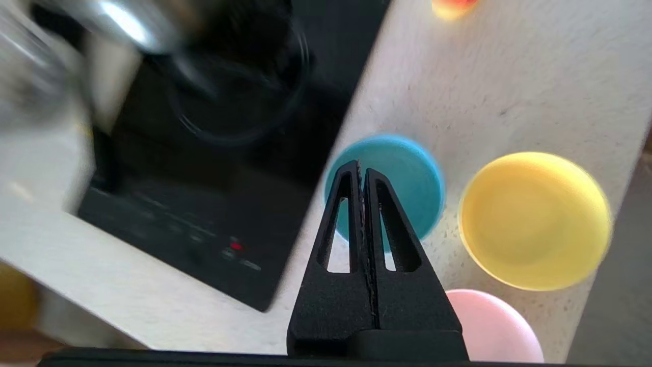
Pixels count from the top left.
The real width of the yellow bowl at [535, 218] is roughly 13 centimetres.
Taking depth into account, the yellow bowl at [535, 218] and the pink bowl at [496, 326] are 11 centimetres apart.
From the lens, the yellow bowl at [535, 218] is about 33 centimetres away.
